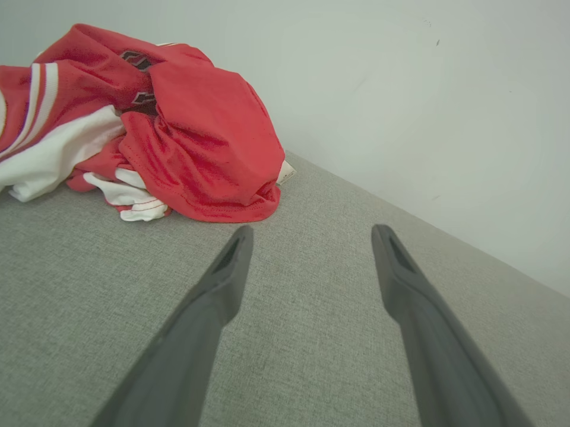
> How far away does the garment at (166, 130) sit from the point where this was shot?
25.4 cm.
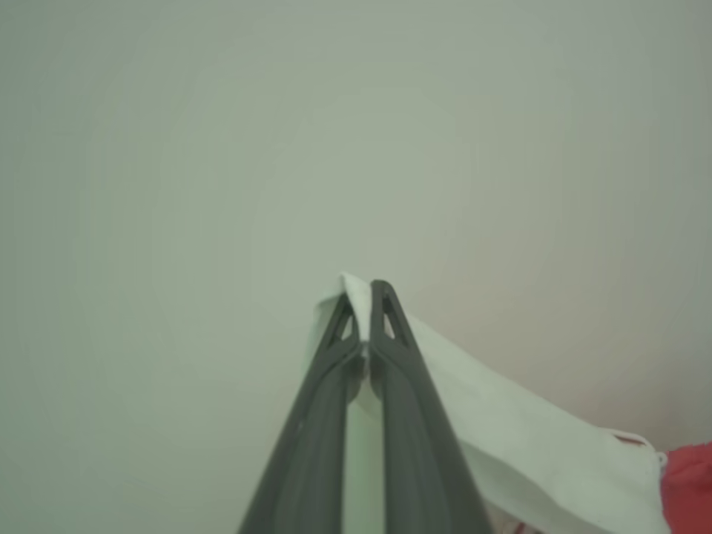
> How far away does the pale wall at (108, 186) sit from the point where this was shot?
23.2 cm.
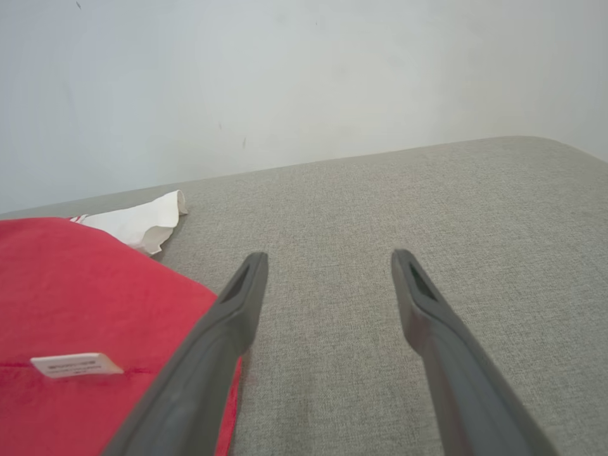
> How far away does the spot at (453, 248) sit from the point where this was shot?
22.2 cm.
